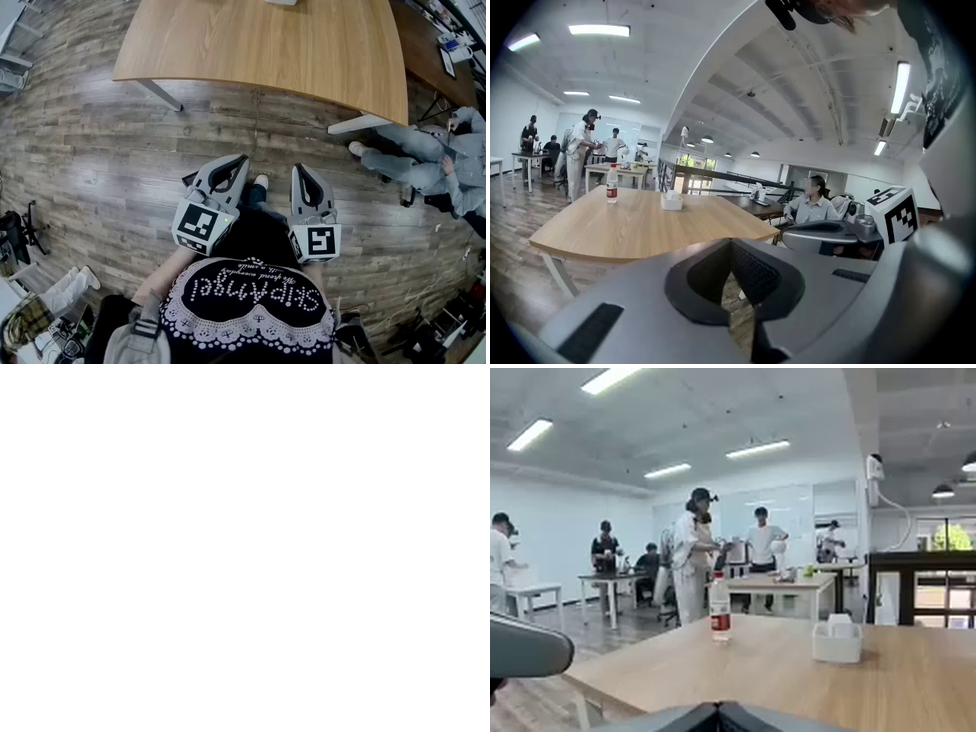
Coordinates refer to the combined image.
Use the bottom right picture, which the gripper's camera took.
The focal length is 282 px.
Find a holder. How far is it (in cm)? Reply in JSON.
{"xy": [836, 644], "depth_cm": 66.6}
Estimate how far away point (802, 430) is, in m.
5.21
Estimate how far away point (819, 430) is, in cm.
503.1
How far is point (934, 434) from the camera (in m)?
4.34
